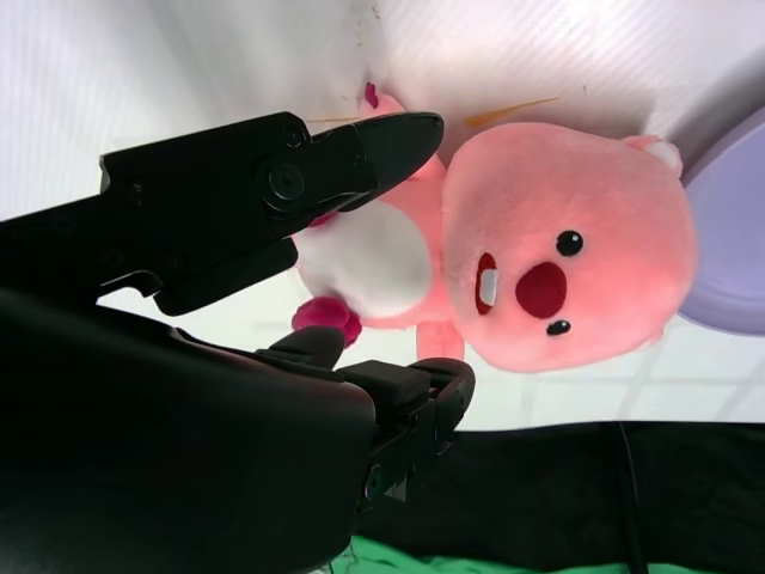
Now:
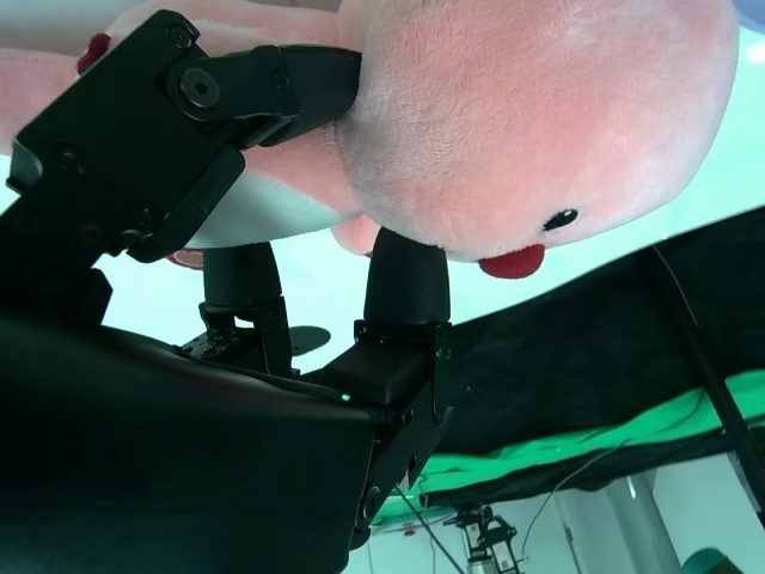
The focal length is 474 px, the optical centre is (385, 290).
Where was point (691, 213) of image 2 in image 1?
[638, 406]
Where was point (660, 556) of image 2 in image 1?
out of view
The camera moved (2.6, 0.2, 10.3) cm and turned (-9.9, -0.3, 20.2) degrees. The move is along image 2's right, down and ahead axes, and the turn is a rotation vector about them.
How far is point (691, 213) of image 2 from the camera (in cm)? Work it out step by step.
In image 1: (638, 406)
Lens distortion: small
Corrected for the turn = (638, 406) rotated by (9.9, 0.3, -20.2) degrees = (649, 231)
Disparity in x = 649 − 691 = -42 px
Pixels from centre = 649 − 385 = 264 px
Depth = (focal length × move right − pixels from centre × move ahead) ÷ disparity = (474 × 2.6 − 264 × 10.3) ÷ (-42) = (1232.4 − 2719.2) ÷ (-42) = -1486.8 ÷ (-42) = 35.4 cm
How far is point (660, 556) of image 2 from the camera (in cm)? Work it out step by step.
In image 1: out of view, so can't triangulate
Depth ≈ 144.5 cm
